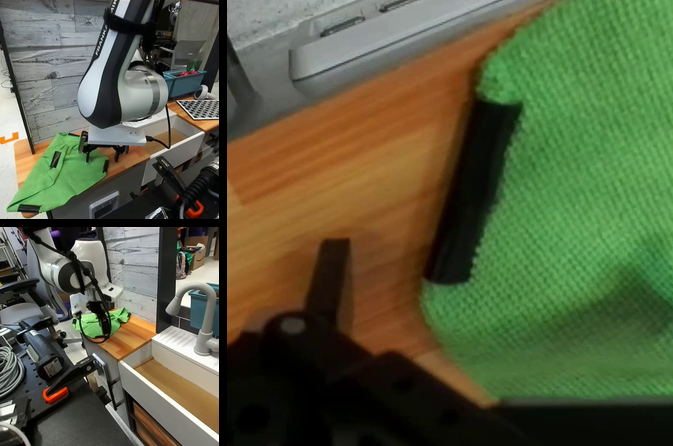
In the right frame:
### How long is the black strip near (471,199), as best you can tell?
A. 2.9 cm
B. 9.2 cm
C. 5.2 cm
C

### Width across the black strip near (471,199), please.
1.3 cm

